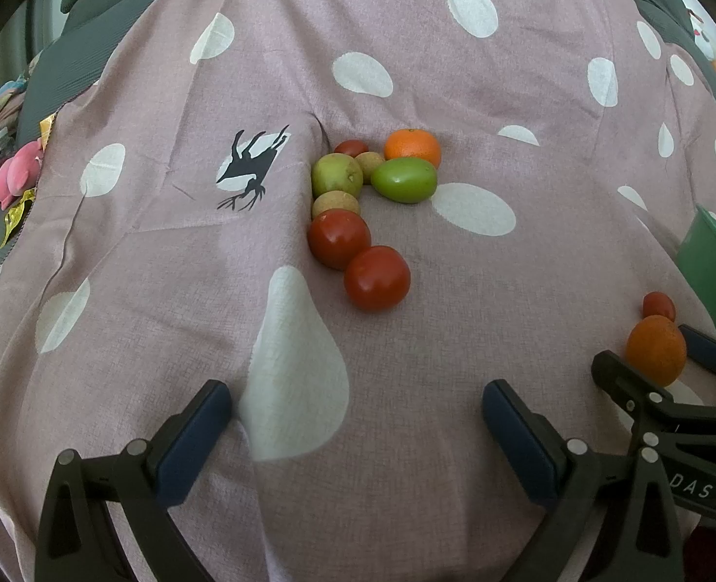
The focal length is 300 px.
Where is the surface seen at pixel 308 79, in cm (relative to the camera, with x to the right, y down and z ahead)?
(-4.3, -18.5, 21.1)

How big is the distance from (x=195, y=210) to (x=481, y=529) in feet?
0.788

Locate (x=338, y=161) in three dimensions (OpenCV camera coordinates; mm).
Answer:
(-12, -82, 176)

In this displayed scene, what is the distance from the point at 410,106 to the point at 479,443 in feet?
0.921

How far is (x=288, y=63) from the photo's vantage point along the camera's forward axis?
0.214 meters

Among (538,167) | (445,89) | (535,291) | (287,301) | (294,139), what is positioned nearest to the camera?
(287,301)

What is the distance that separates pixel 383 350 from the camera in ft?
0.402

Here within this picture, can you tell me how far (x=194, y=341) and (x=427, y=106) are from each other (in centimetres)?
29.9

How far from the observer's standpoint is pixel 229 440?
0.299 feet

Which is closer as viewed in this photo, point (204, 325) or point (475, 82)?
point (204, 325)

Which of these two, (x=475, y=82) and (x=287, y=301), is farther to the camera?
(x=475, y=82)

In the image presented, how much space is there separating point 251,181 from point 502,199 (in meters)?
0.196

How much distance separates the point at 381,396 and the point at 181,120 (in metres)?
0.287

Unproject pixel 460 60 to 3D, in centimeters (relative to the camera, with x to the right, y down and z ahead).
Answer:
(11.2, -25.4, 24.2)

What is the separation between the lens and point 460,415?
10.4 centimetres

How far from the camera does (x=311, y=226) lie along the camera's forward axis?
0.461 feet

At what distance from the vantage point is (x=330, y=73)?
230mm

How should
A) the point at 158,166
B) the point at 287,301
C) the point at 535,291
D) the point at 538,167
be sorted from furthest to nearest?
the point at 538,167, the point at 158,166, the point at 535,291, the point at 287,301

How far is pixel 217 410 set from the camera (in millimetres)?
89

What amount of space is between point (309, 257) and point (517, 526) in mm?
141

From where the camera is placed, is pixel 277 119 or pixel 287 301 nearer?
pixel 287 301

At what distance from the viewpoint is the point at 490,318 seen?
0.450 ft

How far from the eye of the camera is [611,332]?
0.430ft
